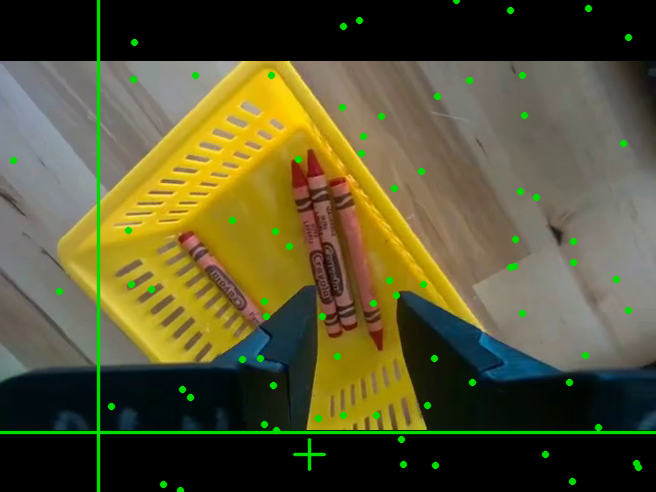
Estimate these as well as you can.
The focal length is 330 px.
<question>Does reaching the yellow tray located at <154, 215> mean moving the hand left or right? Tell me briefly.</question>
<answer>Left for the yellow tray located at <154, 215>.</answer>
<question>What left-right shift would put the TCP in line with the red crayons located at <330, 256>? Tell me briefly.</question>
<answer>Probably 0.012m left.</answer>
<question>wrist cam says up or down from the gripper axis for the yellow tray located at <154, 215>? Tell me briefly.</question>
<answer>Looks like up.</answer>
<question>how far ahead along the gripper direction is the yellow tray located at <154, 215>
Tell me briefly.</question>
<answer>Something like 0.043m.</answer>
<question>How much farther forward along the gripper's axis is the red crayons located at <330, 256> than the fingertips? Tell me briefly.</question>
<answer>The red crayons located at <330, 256> are 0.055m ahead.</answer>
